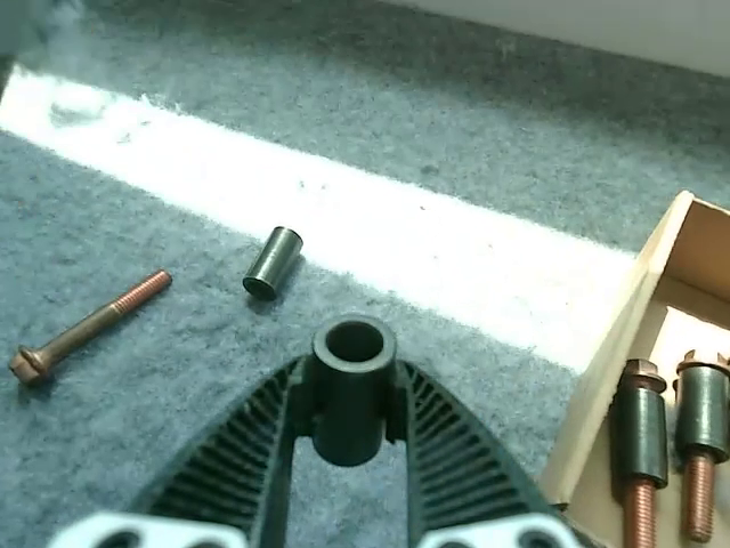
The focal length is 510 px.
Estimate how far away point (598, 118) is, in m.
0.337
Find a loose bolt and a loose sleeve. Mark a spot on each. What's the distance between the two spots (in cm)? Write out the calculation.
Loose bolt: at (90, 325), depth ≈ 23.2 cm
Loose sleeve: at (272, 263), depth ≈ 24.6 cm
Difference in the image plane ≈ 8.3 cm
Depth difference = 24.6 - 23.2 = 1.4 cm
Straight-line distance = √(difference in the image plane² + depth difference²) = √(8.3² + 1.4²) = 8.4 cm
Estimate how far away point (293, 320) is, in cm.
24.4
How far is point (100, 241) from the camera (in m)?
0.272
